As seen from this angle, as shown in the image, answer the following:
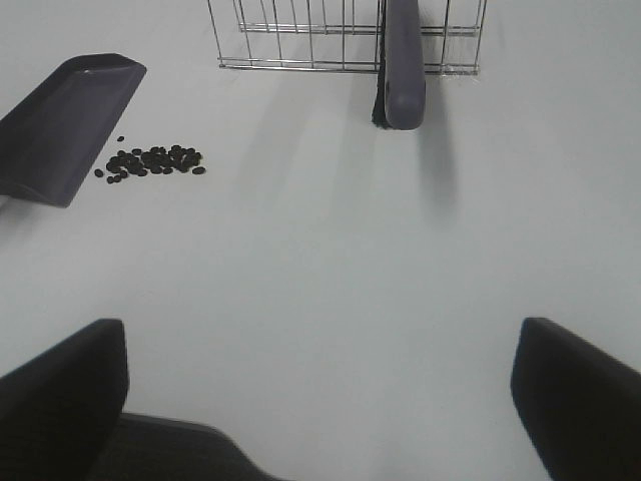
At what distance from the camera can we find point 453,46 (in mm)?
590

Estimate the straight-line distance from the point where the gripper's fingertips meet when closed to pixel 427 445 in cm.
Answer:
23.8

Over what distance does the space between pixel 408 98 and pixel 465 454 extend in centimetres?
22.9

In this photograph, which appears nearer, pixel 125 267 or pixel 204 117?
pixel 125 267

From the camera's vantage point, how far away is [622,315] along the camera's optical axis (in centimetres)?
36.6

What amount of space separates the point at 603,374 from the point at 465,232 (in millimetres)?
339

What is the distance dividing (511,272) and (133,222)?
12.79 inches

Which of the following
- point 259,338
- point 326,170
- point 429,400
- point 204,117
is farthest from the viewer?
point 204,117

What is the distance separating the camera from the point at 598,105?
0.508 metres

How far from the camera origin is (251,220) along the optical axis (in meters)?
0.444

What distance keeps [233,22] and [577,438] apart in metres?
0.652

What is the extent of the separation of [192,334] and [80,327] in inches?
3.50

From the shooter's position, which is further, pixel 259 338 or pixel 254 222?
pixel 254 222

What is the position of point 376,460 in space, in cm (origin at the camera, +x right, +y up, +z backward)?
(3.5, -14.9, -31.7)

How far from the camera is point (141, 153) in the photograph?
1.662ft

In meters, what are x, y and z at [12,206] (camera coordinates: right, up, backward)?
(-0.288, 0.015, -0.474)

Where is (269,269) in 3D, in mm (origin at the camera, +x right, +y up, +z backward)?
(-42, -38, -411)

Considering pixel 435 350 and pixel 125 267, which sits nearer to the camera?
pixel 435 350

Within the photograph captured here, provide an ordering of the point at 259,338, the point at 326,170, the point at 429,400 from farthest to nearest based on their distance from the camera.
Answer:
the point at 326,170 → the point at 259,338 → the point at 429,400

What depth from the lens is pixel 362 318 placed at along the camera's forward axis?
37.8cm

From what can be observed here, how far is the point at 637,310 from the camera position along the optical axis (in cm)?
36.8

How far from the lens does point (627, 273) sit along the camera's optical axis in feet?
1.271

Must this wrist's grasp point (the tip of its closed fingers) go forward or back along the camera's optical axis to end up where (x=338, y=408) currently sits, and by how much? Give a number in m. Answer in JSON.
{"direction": "forward", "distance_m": 0.218}

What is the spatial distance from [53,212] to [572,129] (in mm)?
496

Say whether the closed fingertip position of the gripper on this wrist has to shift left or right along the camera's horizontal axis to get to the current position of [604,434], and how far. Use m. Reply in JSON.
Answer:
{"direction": "right", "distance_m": 0.049}

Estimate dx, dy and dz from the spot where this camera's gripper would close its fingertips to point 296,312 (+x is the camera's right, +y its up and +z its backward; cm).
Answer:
(-1.8, -3.7, -26.5)

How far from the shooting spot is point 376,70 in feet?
1.879
